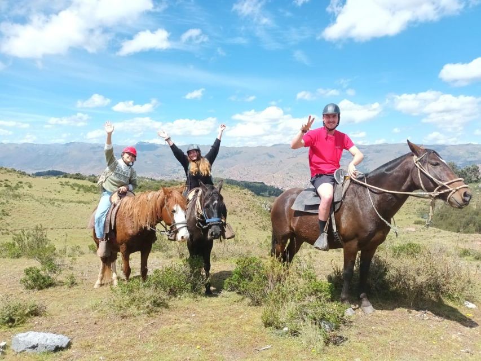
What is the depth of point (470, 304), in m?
5.824
